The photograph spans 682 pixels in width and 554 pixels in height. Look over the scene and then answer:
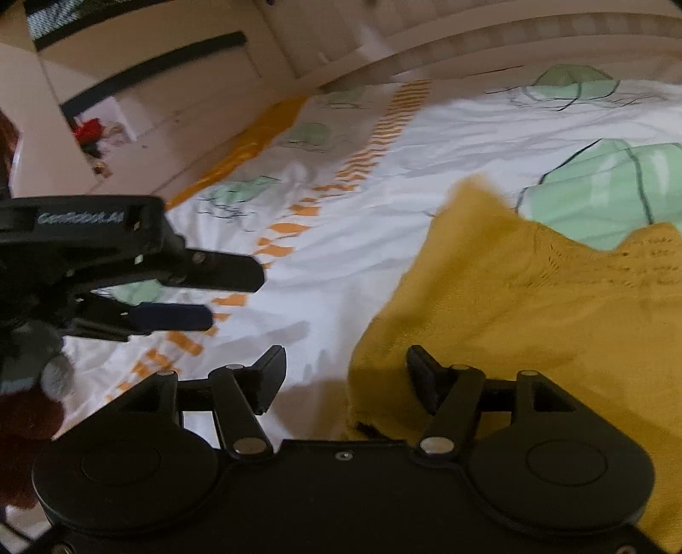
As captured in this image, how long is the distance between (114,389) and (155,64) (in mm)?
908

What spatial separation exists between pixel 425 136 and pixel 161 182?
67.2 cm

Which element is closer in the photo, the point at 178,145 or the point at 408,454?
the point at 408,454

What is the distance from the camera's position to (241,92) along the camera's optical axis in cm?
90.5

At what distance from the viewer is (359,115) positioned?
74.8 cm

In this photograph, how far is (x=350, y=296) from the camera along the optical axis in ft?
0.836

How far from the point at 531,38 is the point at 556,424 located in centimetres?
104.2

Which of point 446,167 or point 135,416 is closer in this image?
point 135,416

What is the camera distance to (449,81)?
0.701 metres

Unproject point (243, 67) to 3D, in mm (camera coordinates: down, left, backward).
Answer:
(-760, 364, -898)

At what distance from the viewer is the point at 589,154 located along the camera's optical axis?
24.1cm

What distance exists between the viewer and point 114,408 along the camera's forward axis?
0.059 metres

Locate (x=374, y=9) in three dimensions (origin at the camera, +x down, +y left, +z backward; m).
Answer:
(-0.895, -0.096, -0.755)

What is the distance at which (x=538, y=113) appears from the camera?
1.292 ft

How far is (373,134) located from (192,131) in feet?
1.803

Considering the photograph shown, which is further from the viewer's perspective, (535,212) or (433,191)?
(433,191)

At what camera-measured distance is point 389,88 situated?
797 mm
